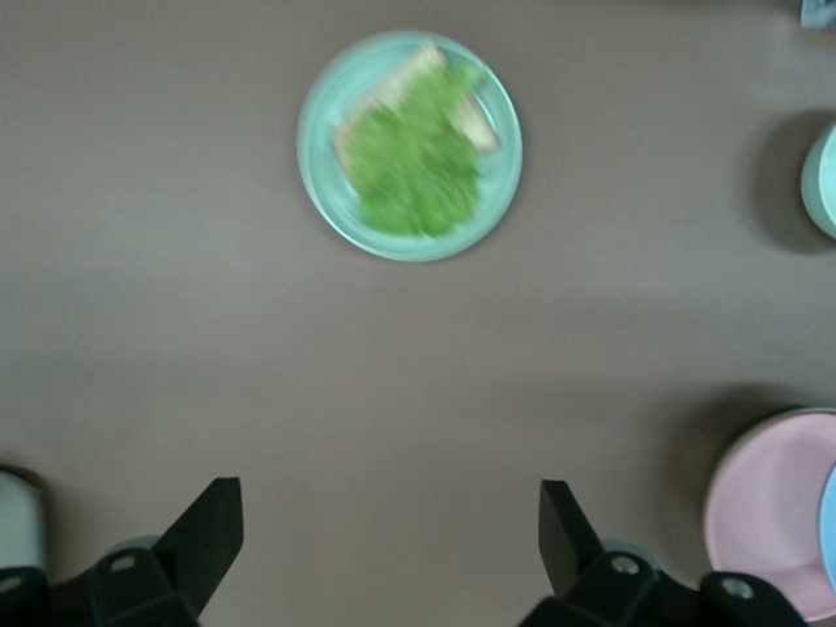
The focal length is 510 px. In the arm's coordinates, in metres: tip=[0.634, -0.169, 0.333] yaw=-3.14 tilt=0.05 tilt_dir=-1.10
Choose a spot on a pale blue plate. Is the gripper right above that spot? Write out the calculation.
Pale blue plate: at (367, 62)
Where the gripper would land: (419, 367)
Offset right in the picture ≈ -0.040 m
Offset up in the picture ≈ 0.278 m
Picture right, in the arm's axes = (cos(yaw), sin(yaw)) = (cos(-3.14), sin(-3.14)) = (-1.000, -0.002)
Picture up, in the arm's axes = (-sin(yaw), cos(yaw)) = (0.002, -1.000)
Move = offset right * picture right + offset up * picture up = -0.040 * (-1.000, -0.002) + 0.278 * (0.002, -1.000) = (0.041, -0.278) m
New position = tip + move = (0.634, -0.169) + (0.041, -0.278) = (0.675, -0.447) m
Length of the move = sqrt(0.041^2 + (-0.278)^2) = 0.281 m
Lined up (within 0.02 m)? 0.281 >= 0.02, so no
